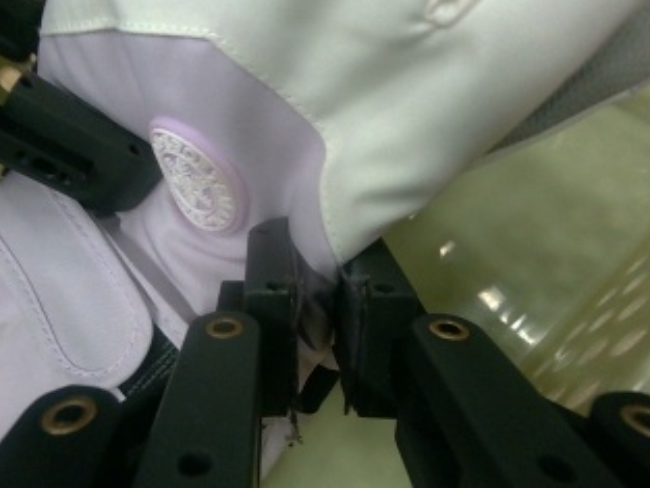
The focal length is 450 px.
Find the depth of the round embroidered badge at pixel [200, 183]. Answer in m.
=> 0.087 meters
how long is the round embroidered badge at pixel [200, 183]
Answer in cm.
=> 2.1 centimeters
